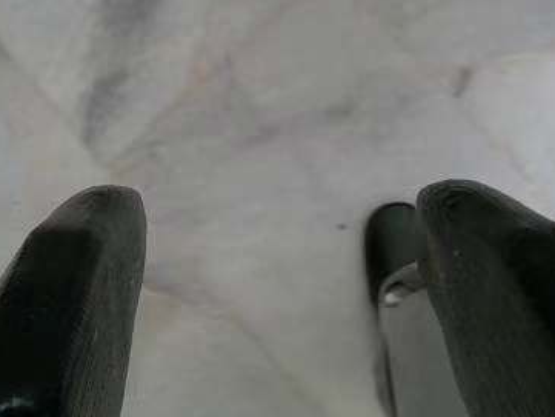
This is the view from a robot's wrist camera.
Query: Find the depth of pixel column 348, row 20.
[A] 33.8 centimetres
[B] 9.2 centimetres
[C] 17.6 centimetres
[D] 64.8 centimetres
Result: D
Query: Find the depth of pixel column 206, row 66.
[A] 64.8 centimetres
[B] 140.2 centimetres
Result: A
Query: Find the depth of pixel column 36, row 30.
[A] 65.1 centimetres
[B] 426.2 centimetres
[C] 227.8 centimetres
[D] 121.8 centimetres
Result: A
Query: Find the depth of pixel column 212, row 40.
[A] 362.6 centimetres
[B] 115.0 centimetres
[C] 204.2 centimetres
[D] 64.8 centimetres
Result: D
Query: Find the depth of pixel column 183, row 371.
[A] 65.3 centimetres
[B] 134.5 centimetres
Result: A
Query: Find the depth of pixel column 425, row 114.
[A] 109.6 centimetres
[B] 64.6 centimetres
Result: B
